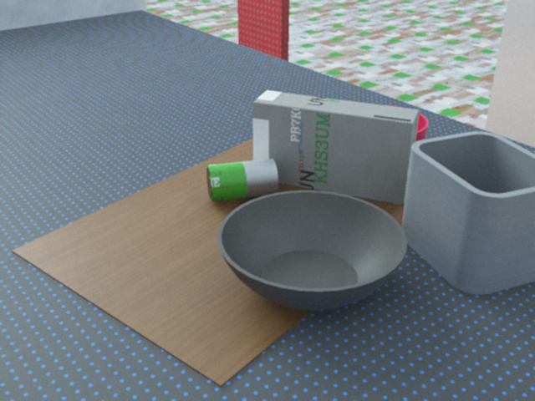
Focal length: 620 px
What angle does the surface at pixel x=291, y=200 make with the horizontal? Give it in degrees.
70°

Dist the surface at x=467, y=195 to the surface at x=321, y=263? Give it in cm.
12.0 centimetres

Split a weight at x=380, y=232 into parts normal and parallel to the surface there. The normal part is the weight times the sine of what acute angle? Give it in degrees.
29°

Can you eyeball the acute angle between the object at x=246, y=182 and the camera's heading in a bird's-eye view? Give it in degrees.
77°

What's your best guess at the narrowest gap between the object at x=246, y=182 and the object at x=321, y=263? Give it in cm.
6.3 centimetres

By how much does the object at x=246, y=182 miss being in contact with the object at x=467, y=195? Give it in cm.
11.6 centimetres

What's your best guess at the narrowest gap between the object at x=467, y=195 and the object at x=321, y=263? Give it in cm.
2.9 centimetres

